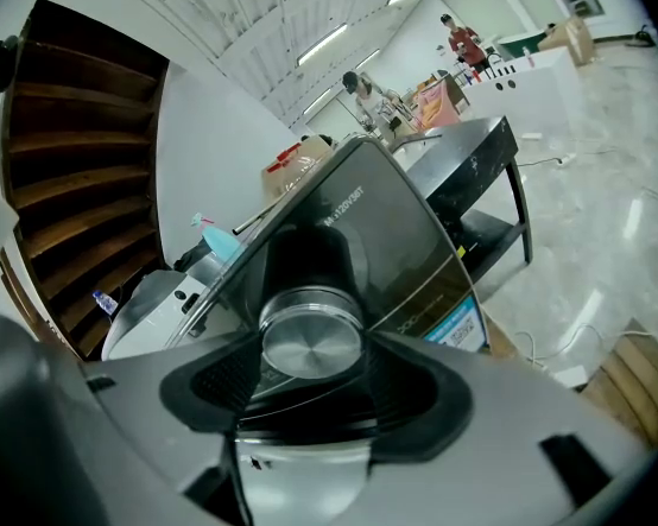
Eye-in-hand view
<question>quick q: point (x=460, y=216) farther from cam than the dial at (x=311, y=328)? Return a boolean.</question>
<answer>True</answer>
